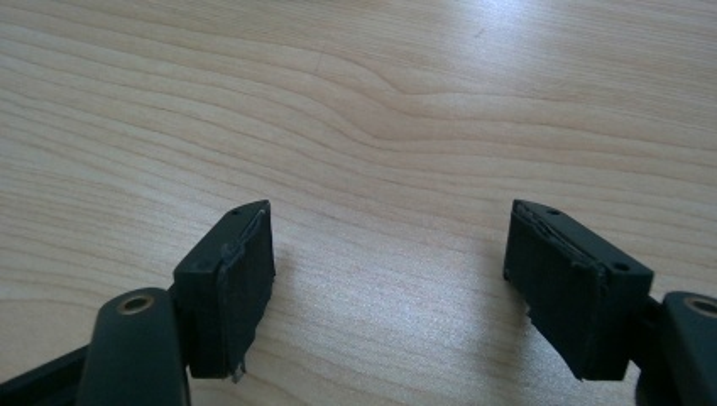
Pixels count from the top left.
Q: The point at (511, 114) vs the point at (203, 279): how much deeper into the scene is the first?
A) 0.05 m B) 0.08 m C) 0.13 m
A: B
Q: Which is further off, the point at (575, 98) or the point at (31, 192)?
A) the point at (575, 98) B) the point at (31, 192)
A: A
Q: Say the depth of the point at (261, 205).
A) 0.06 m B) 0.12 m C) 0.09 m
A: C
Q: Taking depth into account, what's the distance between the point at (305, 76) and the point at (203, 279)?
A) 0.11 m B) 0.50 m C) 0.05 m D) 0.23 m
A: A
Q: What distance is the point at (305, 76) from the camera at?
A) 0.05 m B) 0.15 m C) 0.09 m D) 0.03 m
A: B
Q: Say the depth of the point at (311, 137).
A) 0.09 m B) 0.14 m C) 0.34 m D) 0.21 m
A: B
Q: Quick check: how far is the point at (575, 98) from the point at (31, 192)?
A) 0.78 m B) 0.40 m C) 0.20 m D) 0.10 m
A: C
